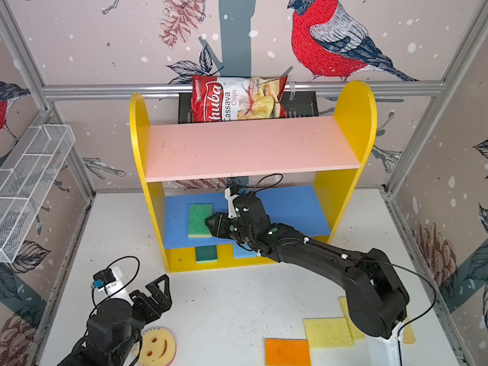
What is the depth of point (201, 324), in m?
0.902
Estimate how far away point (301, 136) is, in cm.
78.6
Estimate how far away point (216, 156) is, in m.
0.740
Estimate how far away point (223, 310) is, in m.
0.921
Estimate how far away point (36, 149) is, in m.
0.889
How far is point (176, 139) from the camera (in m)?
0.786
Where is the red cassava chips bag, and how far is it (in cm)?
(215, 99), 88.3 cm
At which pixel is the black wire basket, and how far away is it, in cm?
(298, 103), 95.0 cm
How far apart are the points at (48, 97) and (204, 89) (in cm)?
47.2
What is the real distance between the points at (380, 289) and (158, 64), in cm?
82.0
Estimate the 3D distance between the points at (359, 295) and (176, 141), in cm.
52.9
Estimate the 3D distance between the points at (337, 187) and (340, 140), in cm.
11.7
